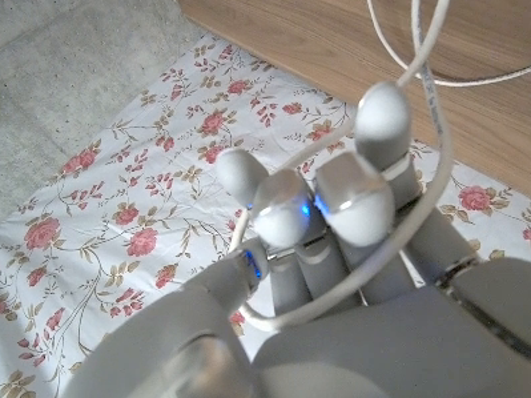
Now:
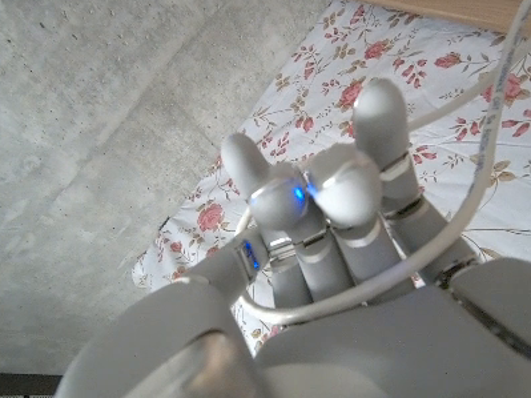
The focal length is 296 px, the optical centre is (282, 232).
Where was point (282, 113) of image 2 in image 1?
[144, 129]
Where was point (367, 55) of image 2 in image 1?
[231, 90]
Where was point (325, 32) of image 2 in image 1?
[195, 60]
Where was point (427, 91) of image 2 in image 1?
[275, 130]
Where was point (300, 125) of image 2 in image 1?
[160, 144]
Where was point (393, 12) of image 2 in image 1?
[255, 58]
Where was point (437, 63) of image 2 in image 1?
[284, 108]
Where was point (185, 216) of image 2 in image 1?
[9, 230]
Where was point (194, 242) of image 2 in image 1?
[15, 263]
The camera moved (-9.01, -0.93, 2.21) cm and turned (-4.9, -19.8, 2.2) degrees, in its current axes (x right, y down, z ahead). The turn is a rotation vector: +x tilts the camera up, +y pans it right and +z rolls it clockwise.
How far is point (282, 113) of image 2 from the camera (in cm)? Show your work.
Same point in image 1: (144, 129)
Lens distortion: small, but non-square pixels can throw off triangulation
Estimated depth ≈ 79.5 cm
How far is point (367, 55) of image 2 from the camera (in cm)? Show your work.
Same point in image 1: (231, 90)
Lens distortion: small, but non-square pixels can throw off triangulation
Estimated depth ≈ 71.3 cm
